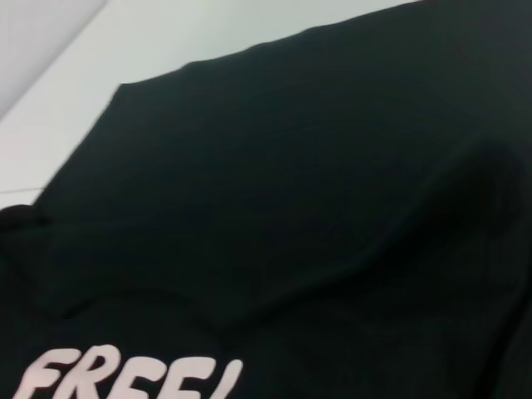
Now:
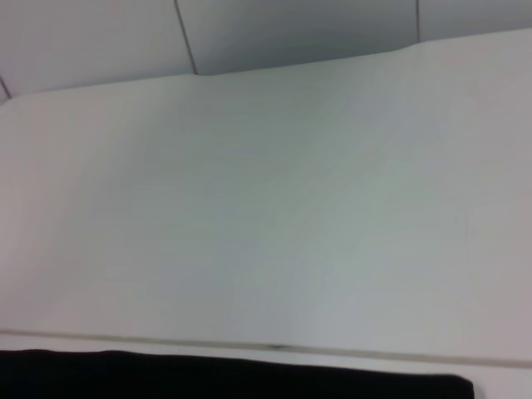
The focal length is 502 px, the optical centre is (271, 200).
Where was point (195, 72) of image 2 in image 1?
out of view
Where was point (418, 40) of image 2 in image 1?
out of view
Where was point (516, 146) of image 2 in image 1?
out of view
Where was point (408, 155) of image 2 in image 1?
out of view
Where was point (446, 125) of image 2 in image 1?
out of view
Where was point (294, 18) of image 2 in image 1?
out of view
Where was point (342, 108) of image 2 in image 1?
out of view
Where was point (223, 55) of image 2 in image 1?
out of view
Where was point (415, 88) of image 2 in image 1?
out of view
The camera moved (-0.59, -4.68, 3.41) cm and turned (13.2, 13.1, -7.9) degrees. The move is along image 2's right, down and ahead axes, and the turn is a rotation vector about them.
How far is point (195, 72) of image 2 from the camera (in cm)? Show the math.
In image 1: out of view, so can't triangulate
Depth ≈ 88.7 cm
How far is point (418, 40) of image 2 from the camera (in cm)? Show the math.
In image 1: out of view, so can't triangulate
Depth ≈ 82.1 cm
